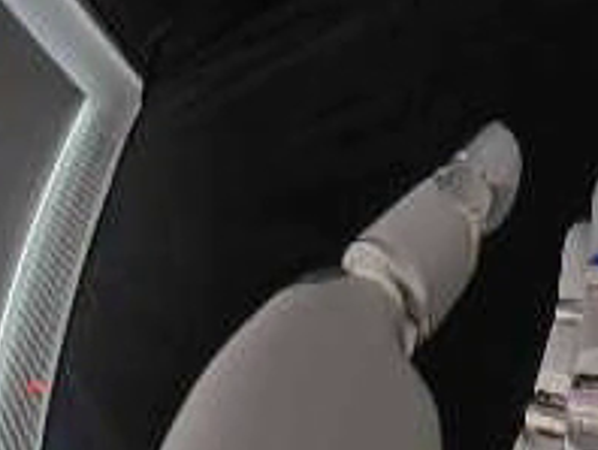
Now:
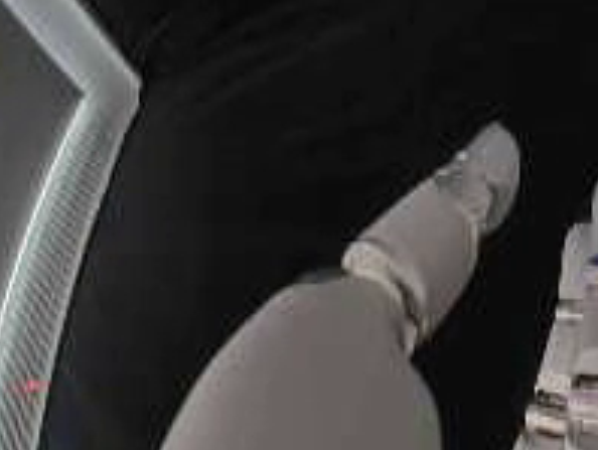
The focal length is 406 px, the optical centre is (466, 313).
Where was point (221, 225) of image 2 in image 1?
[223, 225]
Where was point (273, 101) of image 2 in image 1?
[274, 101]
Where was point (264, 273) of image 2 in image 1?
[264, 273]
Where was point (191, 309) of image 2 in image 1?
[193, 310]
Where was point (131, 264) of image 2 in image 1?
[132, 265]
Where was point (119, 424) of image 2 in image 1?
[120, 425]
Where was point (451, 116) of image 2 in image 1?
[452, 116]
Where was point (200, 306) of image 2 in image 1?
[202, 307]
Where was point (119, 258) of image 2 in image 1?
[120, 259]
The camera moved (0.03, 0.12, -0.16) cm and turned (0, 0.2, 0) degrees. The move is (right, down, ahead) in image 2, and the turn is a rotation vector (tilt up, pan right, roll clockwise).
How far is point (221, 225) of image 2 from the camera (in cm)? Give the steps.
In image 1: (223, 225)
Lens distortion: too large to triangulate
Depth by eye: about 104.8 cm
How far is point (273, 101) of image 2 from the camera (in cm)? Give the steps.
In image 1: (274, 101)
Lens distortion: too large to triangulate
Depth by eye: about 111.5 cm
